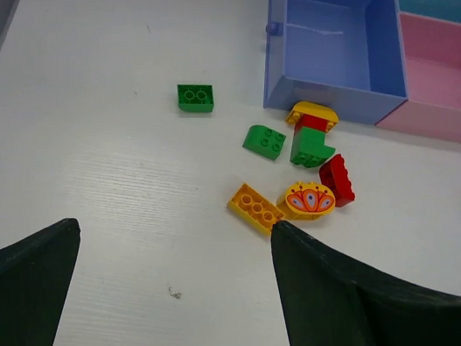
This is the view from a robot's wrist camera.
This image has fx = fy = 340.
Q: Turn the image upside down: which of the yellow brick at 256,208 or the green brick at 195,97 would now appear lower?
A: The green brick
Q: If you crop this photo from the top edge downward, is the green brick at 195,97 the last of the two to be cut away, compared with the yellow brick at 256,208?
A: No
